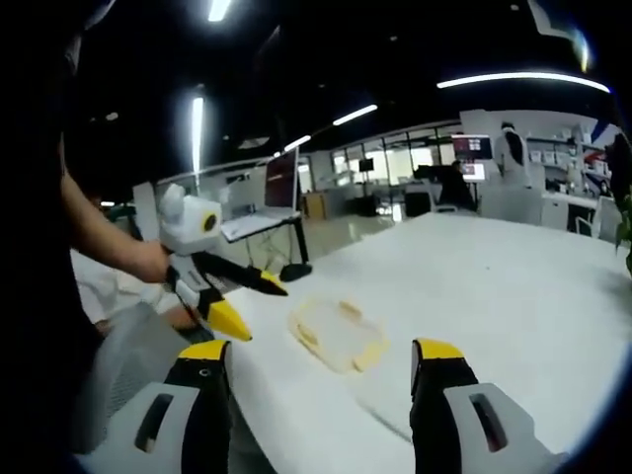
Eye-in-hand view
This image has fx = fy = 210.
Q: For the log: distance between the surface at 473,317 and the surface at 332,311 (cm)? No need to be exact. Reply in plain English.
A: Close to 28 cm.
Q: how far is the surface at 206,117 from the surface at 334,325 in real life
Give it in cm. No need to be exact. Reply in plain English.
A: About 402 cm, straight-line.
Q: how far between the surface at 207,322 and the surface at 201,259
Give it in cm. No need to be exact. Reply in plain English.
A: It's about 9 cm.
